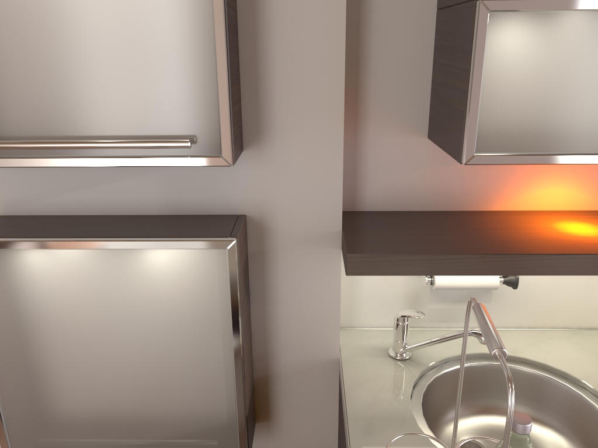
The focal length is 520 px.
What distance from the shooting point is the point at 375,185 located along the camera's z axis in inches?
52.9

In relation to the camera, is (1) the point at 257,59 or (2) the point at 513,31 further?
(1) the point at 257,59

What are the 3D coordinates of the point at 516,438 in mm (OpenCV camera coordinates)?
(272, 269, 648)

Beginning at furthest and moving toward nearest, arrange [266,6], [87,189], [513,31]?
[87,189] → [266,6] → [513,31]

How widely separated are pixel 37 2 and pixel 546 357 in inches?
54.9

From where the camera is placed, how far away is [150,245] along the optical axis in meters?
1.07

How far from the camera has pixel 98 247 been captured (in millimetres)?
1071

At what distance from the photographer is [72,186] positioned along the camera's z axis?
1202 mm

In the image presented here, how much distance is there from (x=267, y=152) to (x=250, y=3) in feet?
1.02

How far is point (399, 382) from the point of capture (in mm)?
1241

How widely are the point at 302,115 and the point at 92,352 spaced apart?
709 mm

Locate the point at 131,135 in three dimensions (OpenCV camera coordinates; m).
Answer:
(-0.32, -0.17, 1.00)

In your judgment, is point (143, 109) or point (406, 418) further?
point (406, 418)

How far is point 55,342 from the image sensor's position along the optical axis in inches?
45.5

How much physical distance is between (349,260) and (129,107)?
1.74 ft

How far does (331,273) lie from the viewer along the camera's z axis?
1263mm

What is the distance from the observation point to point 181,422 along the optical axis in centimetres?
122

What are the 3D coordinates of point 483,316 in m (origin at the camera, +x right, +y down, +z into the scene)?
(0.23, 0.11, 0.63)

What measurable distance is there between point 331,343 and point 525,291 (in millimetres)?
566

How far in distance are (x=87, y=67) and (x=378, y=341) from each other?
3.20 ft

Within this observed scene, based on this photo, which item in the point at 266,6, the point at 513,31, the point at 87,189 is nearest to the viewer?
the point at 513,31

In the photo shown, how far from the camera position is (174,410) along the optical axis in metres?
1.21
